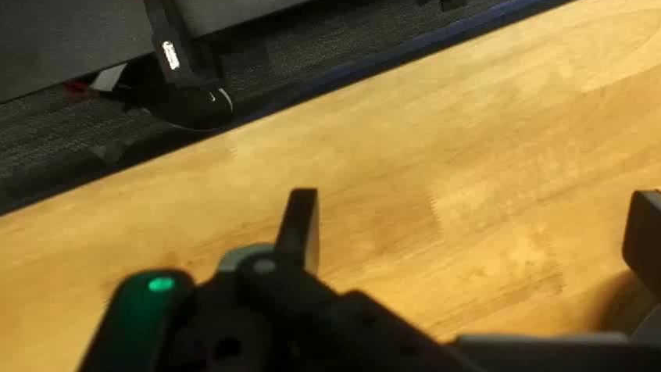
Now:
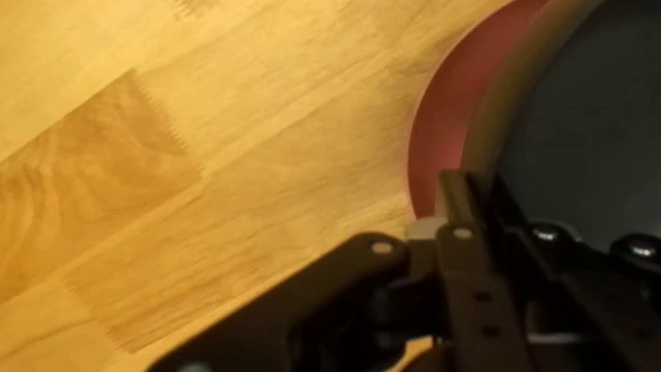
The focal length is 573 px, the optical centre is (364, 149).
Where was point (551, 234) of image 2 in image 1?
on the gripper
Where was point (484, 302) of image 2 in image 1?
on the gripper
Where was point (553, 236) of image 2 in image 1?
on the gripper
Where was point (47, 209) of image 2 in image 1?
out of view
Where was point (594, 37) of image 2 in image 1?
out of view
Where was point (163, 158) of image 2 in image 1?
out of view
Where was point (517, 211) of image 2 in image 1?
on the gripper
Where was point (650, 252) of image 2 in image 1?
on the gripper
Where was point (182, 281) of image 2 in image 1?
out of view
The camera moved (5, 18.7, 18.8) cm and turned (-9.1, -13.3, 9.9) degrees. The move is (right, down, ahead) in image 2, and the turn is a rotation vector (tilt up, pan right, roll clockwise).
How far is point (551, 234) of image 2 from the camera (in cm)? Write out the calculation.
Match in image 1: it moves with the camera, so can't triangulate
Estimated depth ≈ 12.7 cm
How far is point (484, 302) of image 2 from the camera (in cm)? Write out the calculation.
Match in image 1: it moves with the camera, so can't triangulate
Estimated depth ≈ 9.6 cm
